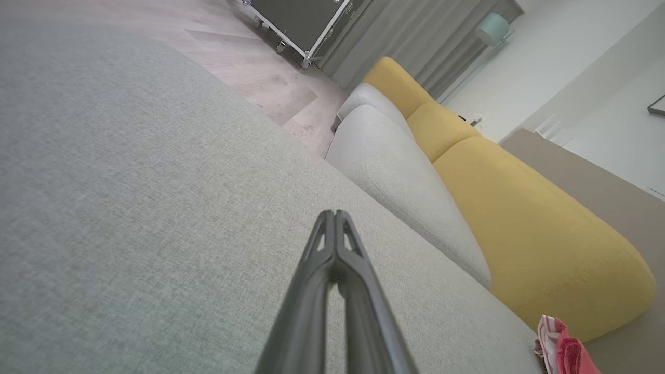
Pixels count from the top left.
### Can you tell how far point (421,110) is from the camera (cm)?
248.6 cm

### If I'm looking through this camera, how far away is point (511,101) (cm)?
193.3 cm

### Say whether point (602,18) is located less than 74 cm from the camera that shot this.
no

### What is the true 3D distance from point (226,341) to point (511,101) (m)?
2.460 m

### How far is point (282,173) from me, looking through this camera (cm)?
27.8 cm

